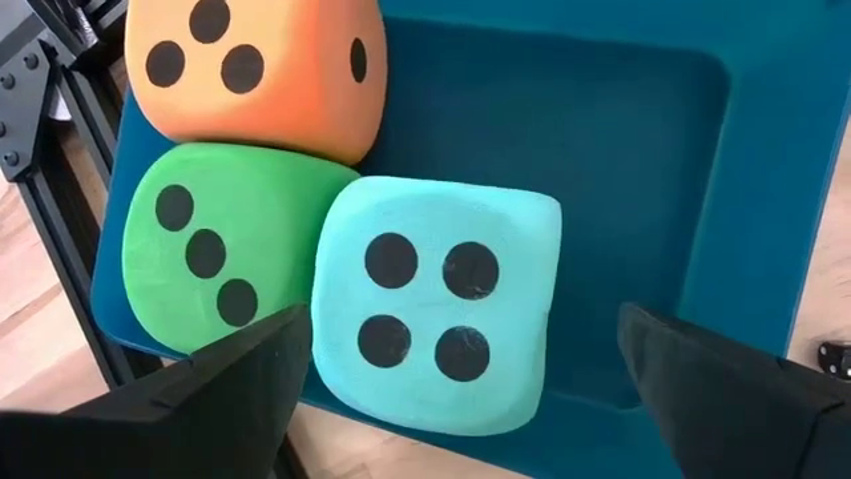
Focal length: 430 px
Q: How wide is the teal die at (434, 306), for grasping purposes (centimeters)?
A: about 7.3 centimeters
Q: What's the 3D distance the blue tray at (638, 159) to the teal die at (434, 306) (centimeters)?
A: about 12.8 centimeters
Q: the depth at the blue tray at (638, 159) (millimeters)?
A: about 194 millimeters
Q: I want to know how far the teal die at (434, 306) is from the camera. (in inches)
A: about 5.0 inches
